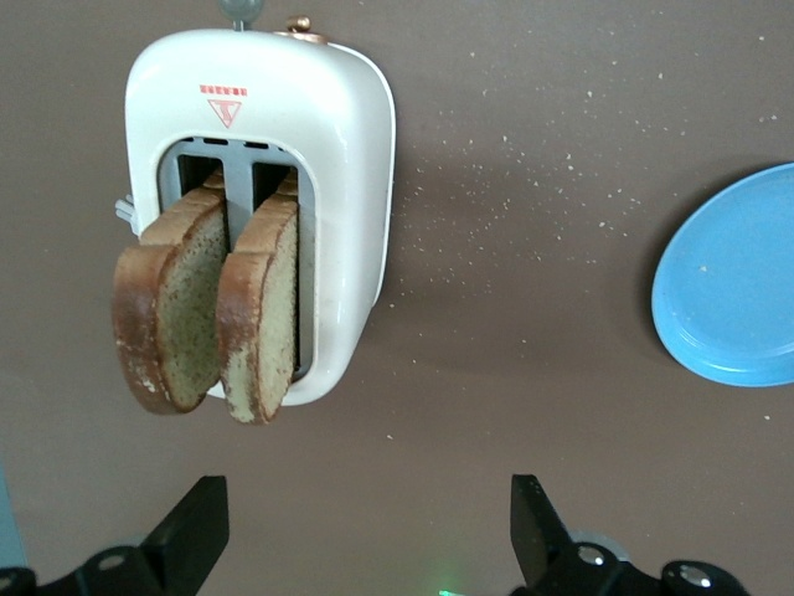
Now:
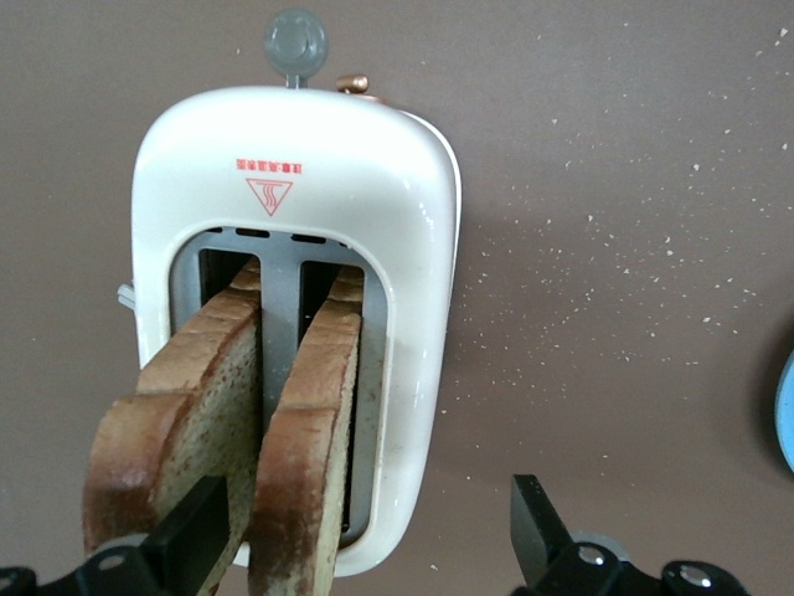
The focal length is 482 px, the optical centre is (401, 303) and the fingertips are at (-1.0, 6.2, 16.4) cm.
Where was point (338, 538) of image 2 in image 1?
[289, 368]
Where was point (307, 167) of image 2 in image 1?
[250, 90]
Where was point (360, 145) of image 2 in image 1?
[287, 74]
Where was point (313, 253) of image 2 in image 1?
[260, 156]
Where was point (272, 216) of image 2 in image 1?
[228, 128]
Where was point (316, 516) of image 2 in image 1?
[256, 312]
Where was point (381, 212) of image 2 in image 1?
[305, 124]
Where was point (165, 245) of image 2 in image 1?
[152, 151]
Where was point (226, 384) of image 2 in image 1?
[201, 249]
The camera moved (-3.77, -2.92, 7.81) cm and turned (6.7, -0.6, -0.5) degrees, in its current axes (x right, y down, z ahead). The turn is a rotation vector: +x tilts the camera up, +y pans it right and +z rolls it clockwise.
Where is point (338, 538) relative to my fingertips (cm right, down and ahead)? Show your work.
In image 1: (289, 368)
Lens distortion: small
Corrected for the turn = (289, 368) rotated by (-6.7, 0.6, 0.5) degrees = (291, 425)
Parallax in y = 425 - 538 = -113 px
Pixels from centre = 425 - 303 = 122 px
Depth = (focal length * move down - pixels from centre * move ahead) / parallax = (482 * (-2.92) - 122 * 7.81) / (-113) = (-1407.44 - 952.82) / (-113) = -2360.26 / (-113) = 20.9 cm
Right of the camera = (x - centre x) * depth / focal length = (338 - 401) * 20.9 / 482 = -2.7 cm
Down from the camera = (y - centre y) * depth / focal length = (538 - 303) * 20.9 / 482 = 10.2 cm
From the fingertips = (right, down, depth) - fingertips = (-2.7, 10.2, 20.9) - (-1.0, 6.2, 16.4) = (-1.7, 4.0, 4.5) cm
If I closed now, would that point be between the fingertips? no
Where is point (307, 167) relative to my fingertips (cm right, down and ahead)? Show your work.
In image 1: (250, 90)
Lens distortion: small
Corrected for the turn = (250, 90) rotated by (-6.7, 0.6, 0.5) degrees = (263, 154)
Parallax in x = 263 - 307 = -44 px
Pixels from centre = 263 - 401 = -138 px
Depth = (focal length * move right - pixels from centre * move ahead) / parallax = (482 * (-3.77) - (-138) * 7.81) / (-44) = (-1817.14 - (-1077.78)) / (-44) = -739.36 / (-44) = 16.8 cm
Right of the camera = (x - centre x) * depth / focal length = (307 - 401) * 16.8 / 482 = -3.3 cm
Down from the camera = (y - centre y) * depth / focal length = (167 - 303) * 16.8 / 482 = -4.7 cm
From the fingertips = (right, down, depth) - fingertips = (-3.3, -4.7, 16.8) - (-1.0, 6.2, 16.4) = (-2.3, -10.9, 0.4) cm
If I closed now, would that point be between the fingertips? no
